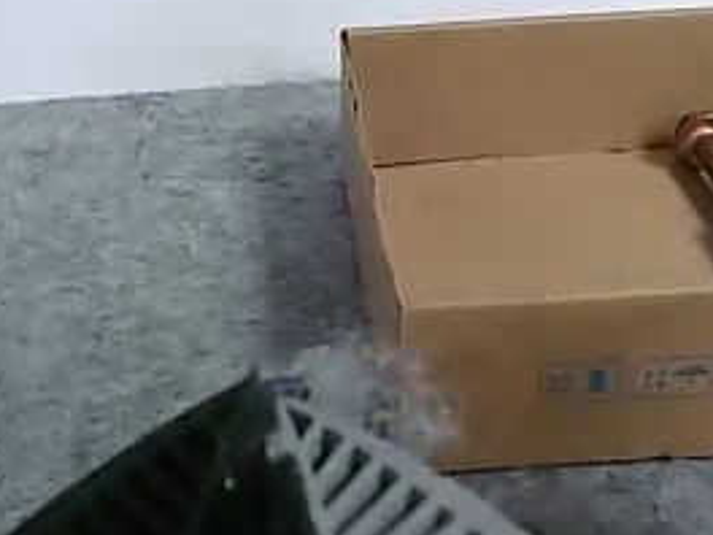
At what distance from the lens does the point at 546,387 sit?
10.97 inches

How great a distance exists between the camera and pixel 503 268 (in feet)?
1.200

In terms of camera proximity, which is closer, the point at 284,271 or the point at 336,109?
the point at 284,271

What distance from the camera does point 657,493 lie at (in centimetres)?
29.4

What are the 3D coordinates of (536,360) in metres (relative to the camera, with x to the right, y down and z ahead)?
(0.040, 0.021, 0.274)

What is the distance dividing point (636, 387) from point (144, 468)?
183mm

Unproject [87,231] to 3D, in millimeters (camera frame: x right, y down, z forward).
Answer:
(-88, -12, 394)

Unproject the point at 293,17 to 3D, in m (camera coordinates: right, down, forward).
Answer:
(-0.025, -0.097, 0.466)

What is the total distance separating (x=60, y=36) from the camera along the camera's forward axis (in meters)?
0.459

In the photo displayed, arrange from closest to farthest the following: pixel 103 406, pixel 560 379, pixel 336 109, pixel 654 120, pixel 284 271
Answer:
pixel 560 379
pixel 103 406
pixel 284 271
pixel 654 120
pixel 336 109

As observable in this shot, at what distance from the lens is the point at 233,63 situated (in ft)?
1.555

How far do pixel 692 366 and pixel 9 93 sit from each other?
0.980ft

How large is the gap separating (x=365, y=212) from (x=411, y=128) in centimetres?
8.0

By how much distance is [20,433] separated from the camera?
1.035ft

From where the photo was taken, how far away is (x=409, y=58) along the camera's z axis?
391mm

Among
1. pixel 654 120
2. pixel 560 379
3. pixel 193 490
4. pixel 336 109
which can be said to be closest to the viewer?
pixel 193 490

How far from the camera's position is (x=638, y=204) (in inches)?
15.47

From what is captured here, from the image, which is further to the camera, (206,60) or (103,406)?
(206,60)

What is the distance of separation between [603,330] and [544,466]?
0.150 feet

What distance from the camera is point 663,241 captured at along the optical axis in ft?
1.233

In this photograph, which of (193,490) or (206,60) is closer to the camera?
(193,490)

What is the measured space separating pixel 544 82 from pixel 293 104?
4.17 inches

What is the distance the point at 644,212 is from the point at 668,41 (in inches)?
2.26
